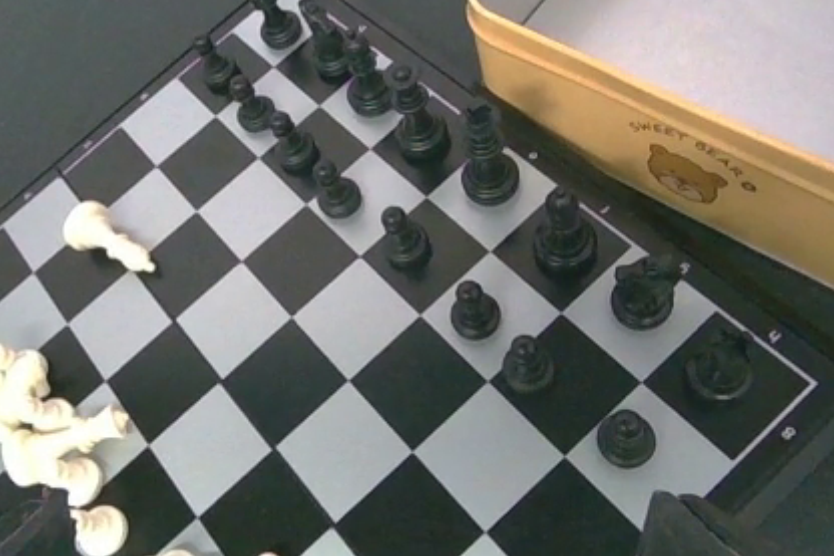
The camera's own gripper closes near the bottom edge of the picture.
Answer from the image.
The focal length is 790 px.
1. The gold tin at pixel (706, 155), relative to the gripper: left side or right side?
It's right for the gold tin at pixel (706, 155).
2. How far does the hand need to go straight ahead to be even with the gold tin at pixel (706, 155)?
The gold tin at pixel (706, 155) is 15.2 cm ahead.
